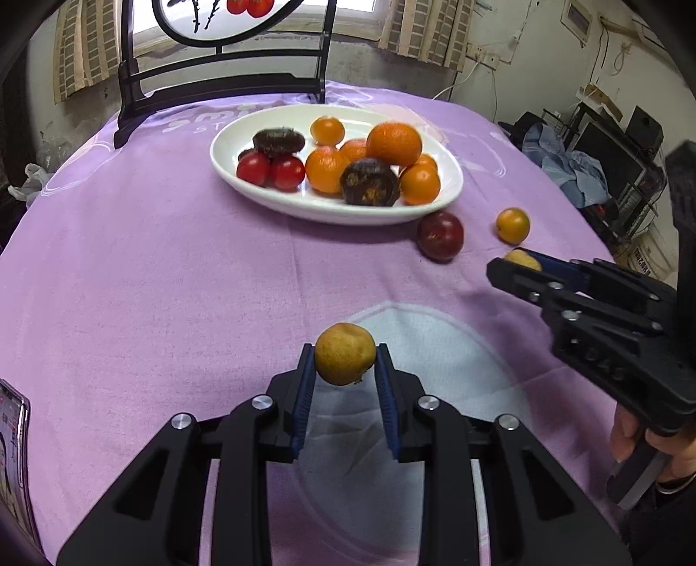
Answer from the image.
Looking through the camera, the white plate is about 16.3 centimetres away.
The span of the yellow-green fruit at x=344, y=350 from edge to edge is 2.6 centimetres.
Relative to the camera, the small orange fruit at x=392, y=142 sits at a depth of 18.1 centimetres.
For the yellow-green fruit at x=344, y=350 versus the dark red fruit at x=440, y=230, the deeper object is the dark red fruit.
